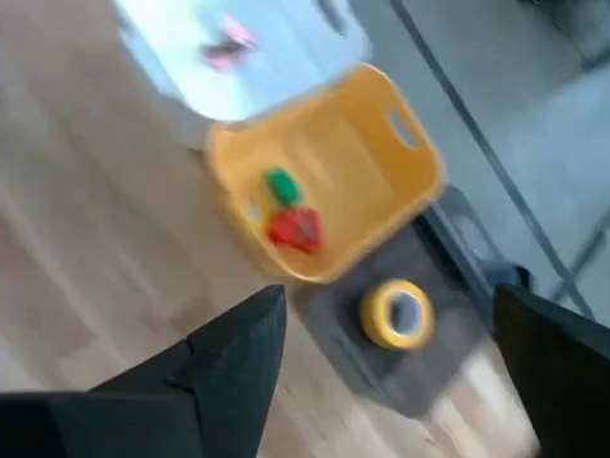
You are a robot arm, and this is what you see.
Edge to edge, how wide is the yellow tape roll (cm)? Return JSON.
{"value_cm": 7.0}

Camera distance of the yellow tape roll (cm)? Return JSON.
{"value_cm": 38.5}

